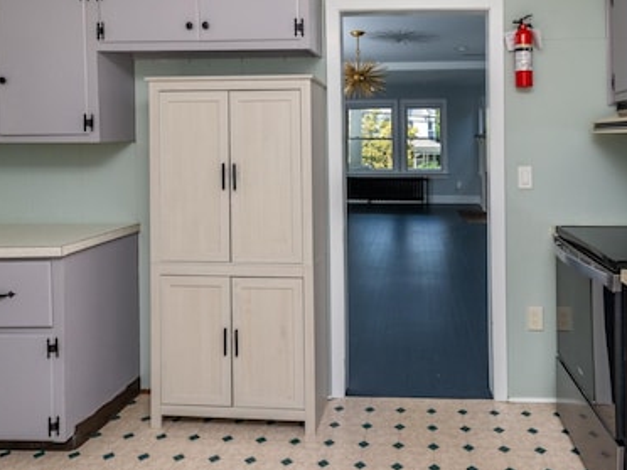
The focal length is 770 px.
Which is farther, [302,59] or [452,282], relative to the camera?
[452,282]

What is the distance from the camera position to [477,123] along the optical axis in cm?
1514

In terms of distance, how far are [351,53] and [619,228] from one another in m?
7.58

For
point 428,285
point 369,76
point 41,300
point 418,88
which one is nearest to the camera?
point 41,300

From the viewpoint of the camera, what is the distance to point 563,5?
12.2 ft

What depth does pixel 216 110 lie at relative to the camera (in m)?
3.28

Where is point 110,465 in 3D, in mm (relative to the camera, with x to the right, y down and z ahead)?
(-797, 906, 2965)

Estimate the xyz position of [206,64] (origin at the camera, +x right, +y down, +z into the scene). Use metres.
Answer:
(-0.53, -0.84, 3.80)

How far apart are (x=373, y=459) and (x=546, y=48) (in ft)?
6.77

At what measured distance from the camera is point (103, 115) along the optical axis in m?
3.43

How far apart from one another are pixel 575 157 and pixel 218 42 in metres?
1.76

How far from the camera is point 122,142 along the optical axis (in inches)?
147

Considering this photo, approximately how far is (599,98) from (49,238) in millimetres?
2582

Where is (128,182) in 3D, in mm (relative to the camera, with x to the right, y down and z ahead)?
(-928, -263, 3829)

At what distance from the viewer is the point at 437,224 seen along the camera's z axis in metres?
11.9

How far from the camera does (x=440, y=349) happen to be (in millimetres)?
4730

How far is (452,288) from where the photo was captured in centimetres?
661

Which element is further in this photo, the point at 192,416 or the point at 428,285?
the point at 428,285

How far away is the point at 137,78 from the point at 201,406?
5.39 feet

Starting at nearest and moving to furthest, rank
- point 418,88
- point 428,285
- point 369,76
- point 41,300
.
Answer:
1. point 41,300
2. point 428,285
3. point 369,76
4. point 418,88

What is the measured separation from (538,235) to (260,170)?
141 cm

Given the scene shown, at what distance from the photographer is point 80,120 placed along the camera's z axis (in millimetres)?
3383
